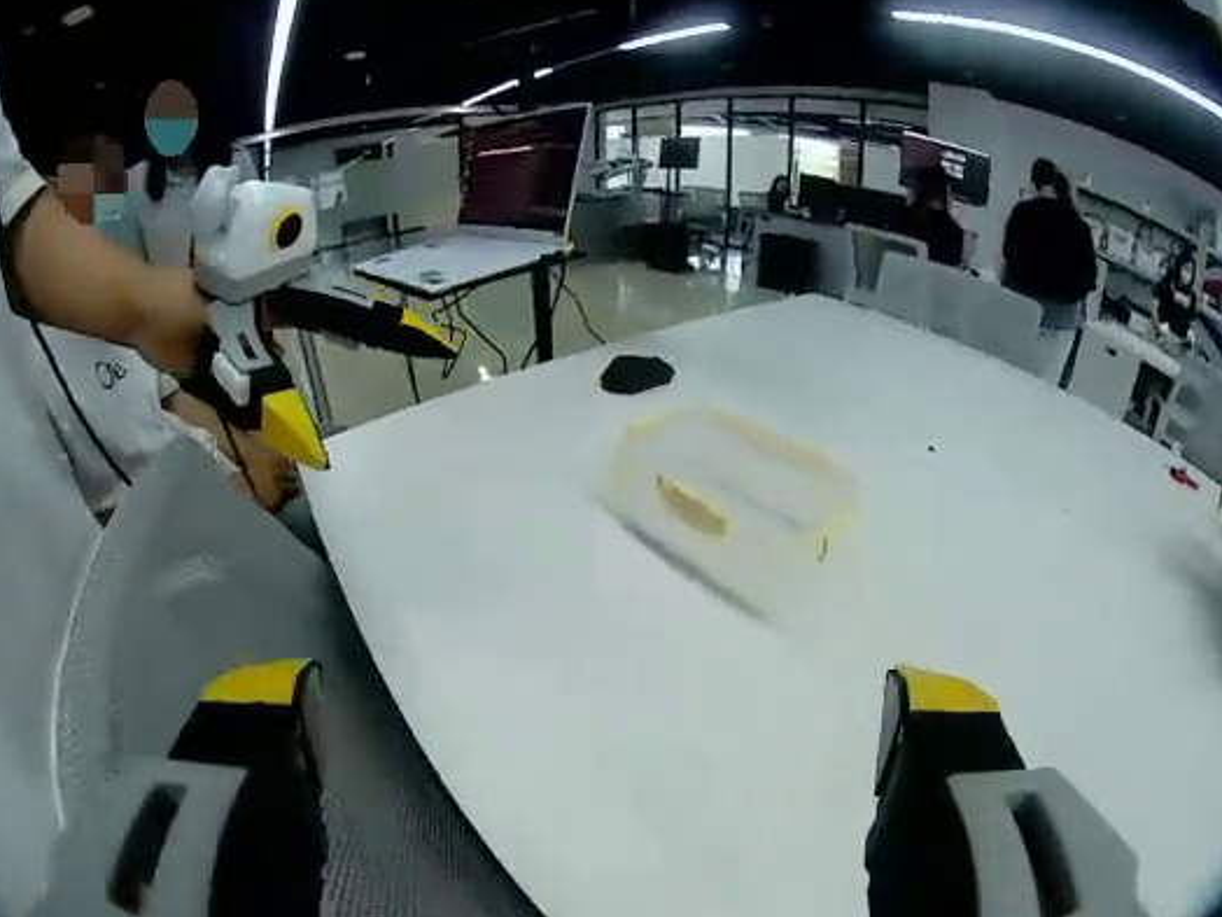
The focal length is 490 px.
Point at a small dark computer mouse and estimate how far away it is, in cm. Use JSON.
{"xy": [628, 374], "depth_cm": 63.1}
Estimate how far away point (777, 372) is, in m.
0.69
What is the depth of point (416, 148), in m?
4.49
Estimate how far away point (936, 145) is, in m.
1.98
